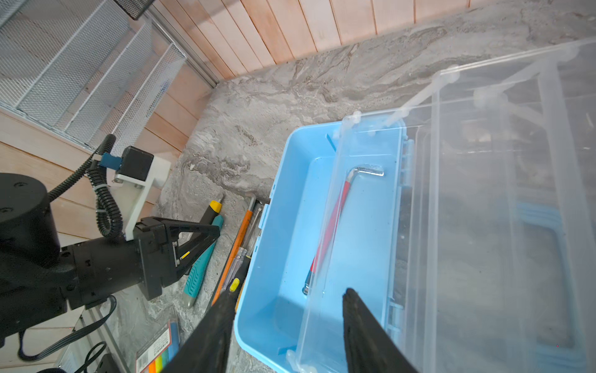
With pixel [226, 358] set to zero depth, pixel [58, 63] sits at 365 mm.
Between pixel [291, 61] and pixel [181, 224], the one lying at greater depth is pixel [291, 61].
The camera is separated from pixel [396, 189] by 202 mm.
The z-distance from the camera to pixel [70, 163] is 518 mm.
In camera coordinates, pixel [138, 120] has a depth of 532 mm.
